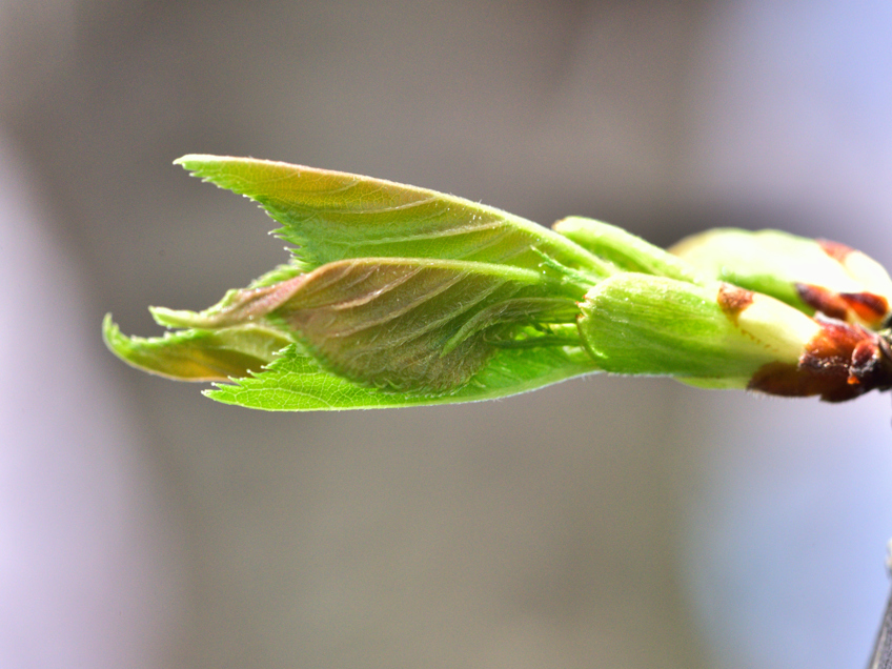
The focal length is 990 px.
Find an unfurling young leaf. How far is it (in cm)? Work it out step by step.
Position in the image: (508, 306)
Edge pixels: (104, 322), (886, 311)
Size in the image = sqrt((886 - 104)^2 + (322 - 311)^2) = 782 px
Actual size ≈ 2.9 cm
Depth = focal length * actual size / size in the image = 990 * 2.9 / 782 = 3.7 cm
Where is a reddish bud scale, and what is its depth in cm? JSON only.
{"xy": [833, 366], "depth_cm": 3.7}
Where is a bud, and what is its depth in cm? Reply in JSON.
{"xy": [727, 340], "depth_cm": 3.7}
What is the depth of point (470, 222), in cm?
3.6
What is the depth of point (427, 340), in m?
0.04
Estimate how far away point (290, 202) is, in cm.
3.5
